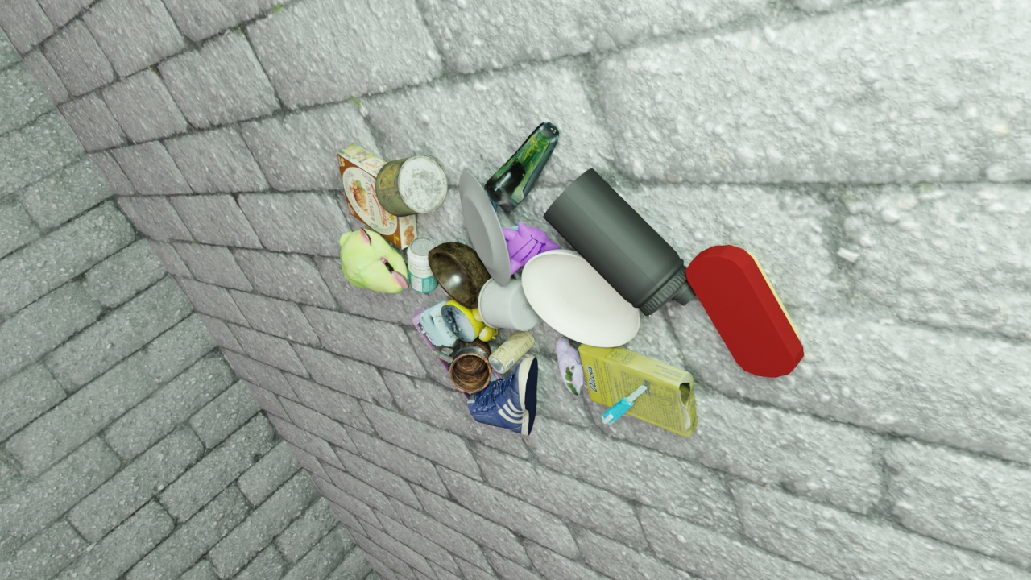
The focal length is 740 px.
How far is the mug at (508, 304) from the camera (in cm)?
116.1
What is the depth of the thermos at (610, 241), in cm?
90.9
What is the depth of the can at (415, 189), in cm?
114.9
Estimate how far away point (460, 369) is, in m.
1.289
